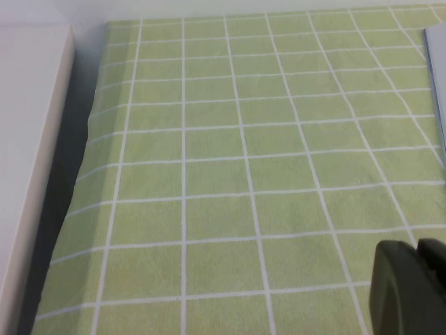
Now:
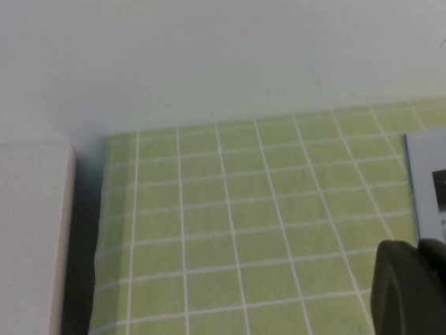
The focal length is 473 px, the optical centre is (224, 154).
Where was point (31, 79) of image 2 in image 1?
out of view
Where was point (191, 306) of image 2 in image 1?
[188, 151]
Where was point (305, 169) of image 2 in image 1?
[317, 52]
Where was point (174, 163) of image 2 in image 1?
[178, 44]
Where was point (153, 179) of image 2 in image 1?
[155, 55]
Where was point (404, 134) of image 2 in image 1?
[424, 29]
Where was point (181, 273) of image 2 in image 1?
[180, 126]
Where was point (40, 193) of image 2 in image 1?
[34, 62]
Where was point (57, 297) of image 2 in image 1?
[45, 145]
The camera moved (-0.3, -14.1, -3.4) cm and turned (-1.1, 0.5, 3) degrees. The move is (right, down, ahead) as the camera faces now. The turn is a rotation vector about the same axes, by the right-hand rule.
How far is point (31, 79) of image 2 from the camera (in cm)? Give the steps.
Same point in image 1: out of view, so can't triangulate
Estimated depth ~ 54.3 cm
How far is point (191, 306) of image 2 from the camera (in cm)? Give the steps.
Same point in image 1: (188, 151)
Lens distortion: small
Without the rotation = (188, 151) rotated by (1.1, -0.5, -3) degrees = (183, 144)
Parallax in y = 144 - 306 = -162 px
Pixels from centre = 144 - 154 = -10 px
Depth = (focal length * move down - pixels from centre * move ahead) / parallax = (473 * (-14.1) - (-10) * (-3.4)) / (-162) = (-6669.3 - 34) / (-162) = -6703.3 / (-162) = 41.4 cm
